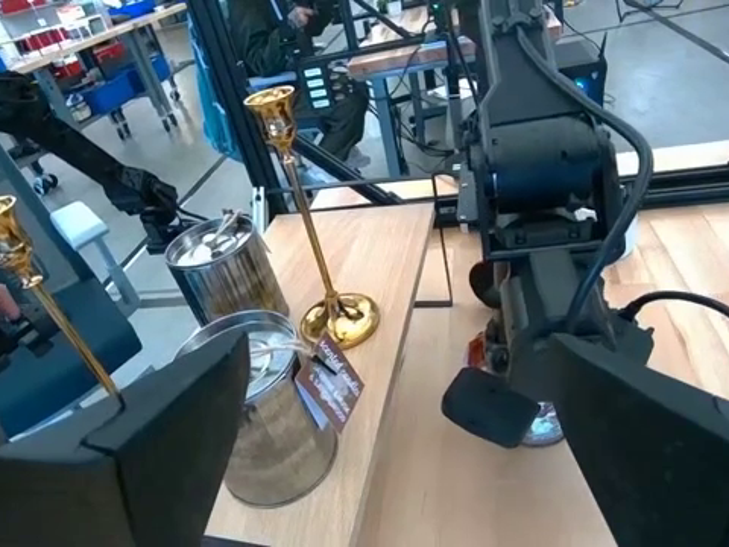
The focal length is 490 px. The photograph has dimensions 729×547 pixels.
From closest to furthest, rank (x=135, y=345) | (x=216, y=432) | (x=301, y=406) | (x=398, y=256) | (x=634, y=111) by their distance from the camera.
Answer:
(x=216, y=432) → (x=301, y=406) → (x=398, y=256) → (x=135, y=345) → (x=634, y=111)

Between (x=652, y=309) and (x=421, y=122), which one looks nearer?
(x=652, y=309)

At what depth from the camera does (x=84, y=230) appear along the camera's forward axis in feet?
4.067

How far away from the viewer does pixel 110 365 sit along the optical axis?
127.4cm

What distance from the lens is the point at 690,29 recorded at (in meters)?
4.000

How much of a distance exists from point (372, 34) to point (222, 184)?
1649 millimetres

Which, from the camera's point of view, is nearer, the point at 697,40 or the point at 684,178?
the point at 684,178

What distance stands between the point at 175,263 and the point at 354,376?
0.176m

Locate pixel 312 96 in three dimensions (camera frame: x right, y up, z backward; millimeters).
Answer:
(-226, 761, -2110)

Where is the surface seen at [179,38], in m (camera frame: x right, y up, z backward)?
(-2.037, 2.591, -5.361)

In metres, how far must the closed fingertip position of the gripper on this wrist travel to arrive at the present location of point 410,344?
0.485

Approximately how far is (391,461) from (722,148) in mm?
734

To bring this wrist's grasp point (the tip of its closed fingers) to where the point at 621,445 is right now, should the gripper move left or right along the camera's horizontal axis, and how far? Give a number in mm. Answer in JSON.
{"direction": "right", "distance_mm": 34}

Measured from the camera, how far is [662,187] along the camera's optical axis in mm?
717

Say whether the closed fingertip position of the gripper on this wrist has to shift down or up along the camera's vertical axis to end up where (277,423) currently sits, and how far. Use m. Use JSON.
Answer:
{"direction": "down", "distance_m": 0.061}

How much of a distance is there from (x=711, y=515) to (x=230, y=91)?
75.0 cm

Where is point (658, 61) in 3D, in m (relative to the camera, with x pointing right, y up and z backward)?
(2.147, 1.547, -3.593)

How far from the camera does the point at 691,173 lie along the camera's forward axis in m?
0.715

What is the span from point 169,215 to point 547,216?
2.519 feet

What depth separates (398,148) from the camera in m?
2.119

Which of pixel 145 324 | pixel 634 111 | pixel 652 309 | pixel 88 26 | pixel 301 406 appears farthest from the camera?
pixel 88 26

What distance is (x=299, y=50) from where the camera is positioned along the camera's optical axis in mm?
2044

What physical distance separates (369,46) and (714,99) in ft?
7.253

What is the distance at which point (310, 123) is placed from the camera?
219.8 cm

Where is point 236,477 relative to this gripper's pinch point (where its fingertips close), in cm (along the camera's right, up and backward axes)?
(-8.2, -10.0, -17.2)

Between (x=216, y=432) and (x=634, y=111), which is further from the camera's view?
(x=634, y=111)

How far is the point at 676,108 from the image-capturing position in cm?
289.8
